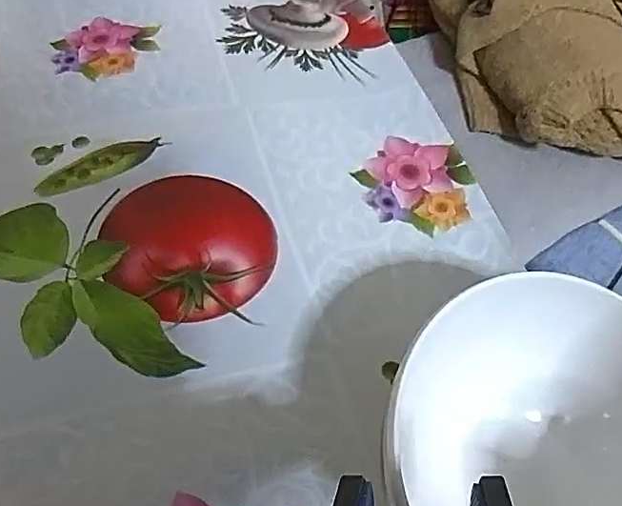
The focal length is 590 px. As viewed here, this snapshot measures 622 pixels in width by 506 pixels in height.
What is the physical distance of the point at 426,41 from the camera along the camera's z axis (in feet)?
1.904

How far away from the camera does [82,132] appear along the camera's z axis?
0.803ft

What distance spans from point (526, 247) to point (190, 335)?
1.295ft

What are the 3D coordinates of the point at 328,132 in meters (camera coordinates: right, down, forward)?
(0.007, -0.056, 0.270)

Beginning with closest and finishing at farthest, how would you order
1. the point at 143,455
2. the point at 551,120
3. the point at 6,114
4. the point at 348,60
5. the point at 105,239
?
the point at 143,455, the point at 105,239, the point at 6,114, the point at 348,60, the point at 551,120

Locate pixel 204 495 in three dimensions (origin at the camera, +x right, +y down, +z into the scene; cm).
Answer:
(-3.5, 7.3, 16.9)

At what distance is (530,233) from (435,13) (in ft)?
0.832

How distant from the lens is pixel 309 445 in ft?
0.604

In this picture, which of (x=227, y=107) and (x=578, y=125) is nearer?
(x=227, y=107)

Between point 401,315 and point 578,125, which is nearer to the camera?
point 401,315

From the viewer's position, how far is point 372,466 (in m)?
0.184

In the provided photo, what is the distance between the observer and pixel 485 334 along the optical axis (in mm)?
163

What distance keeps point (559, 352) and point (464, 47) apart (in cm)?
40.5

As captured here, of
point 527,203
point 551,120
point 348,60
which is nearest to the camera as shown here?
point 348,60

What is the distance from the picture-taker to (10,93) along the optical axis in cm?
25.3

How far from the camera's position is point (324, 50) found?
1.015 ft

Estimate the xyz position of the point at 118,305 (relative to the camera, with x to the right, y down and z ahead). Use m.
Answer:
(-0.069, 0.017, 0.201)

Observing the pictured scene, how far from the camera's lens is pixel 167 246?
0.219 m

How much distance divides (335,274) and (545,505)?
0.114 metres

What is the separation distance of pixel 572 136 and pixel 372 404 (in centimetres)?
37.2

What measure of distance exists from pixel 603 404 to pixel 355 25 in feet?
0.812

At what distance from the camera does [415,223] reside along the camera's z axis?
248 mm

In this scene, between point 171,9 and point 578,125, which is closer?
point 171,9
